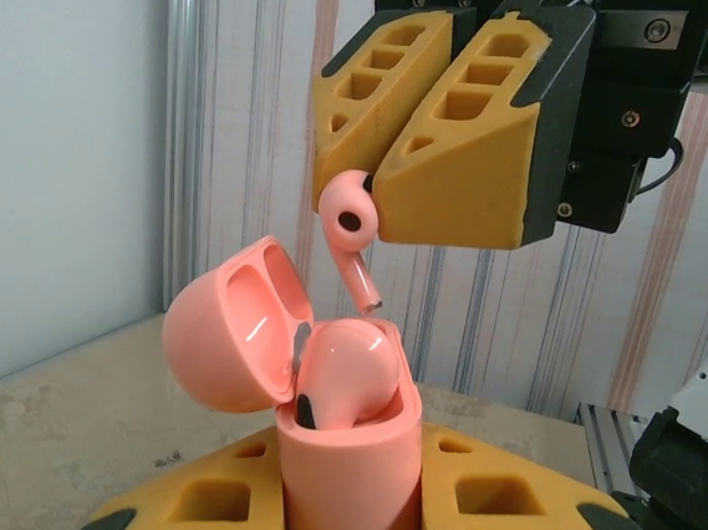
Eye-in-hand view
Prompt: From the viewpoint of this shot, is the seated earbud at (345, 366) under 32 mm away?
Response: no

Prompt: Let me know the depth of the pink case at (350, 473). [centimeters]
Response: about 6.2 cm

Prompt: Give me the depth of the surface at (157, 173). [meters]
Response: about 0.920 m

